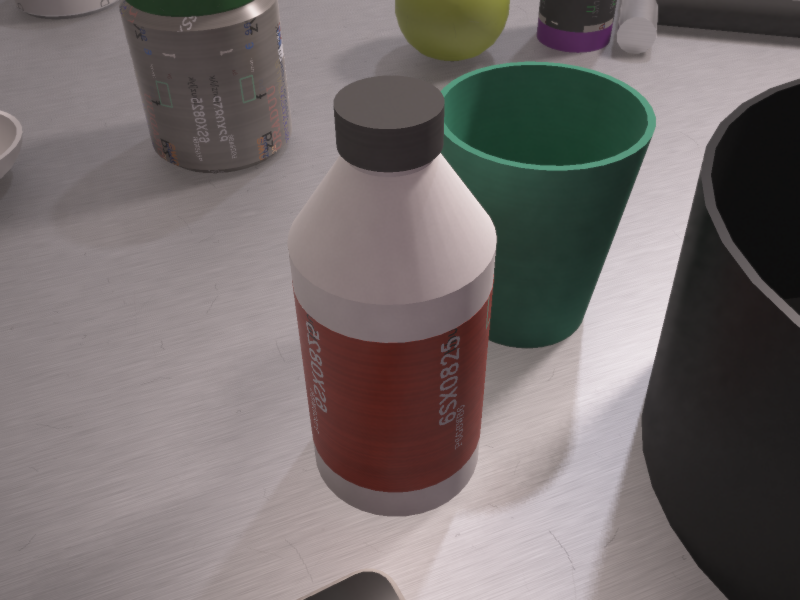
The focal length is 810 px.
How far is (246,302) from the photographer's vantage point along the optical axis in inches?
15.02

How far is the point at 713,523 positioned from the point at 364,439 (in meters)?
0.12

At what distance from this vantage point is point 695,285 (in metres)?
0.25

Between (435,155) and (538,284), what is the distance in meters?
0.12

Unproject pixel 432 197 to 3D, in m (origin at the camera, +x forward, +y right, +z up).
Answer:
(0.224, 0.009, 0.028)

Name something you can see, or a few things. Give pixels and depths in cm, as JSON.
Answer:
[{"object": "bottle", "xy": [393, 304], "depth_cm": 22.5}]

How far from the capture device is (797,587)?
0.24 metres

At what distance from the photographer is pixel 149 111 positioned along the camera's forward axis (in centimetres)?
44.8

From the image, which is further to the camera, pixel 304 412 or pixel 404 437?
pixel 304 412

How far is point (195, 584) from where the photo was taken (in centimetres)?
27.5

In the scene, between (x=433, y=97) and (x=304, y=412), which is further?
(x=304, y=412)

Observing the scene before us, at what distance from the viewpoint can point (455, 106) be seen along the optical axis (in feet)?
1.09

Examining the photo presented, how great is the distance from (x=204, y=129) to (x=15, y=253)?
11.6 cm

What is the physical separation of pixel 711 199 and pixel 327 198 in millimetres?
114

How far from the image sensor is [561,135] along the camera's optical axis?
0.36 metres

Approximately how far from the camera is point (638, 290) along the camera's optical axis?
15.14 inches

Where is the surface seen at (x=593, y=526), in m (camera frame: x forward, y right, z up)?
(0.290, 0.069, -0.081)

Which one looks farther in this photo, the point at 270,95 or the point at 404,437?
the point at 270,95
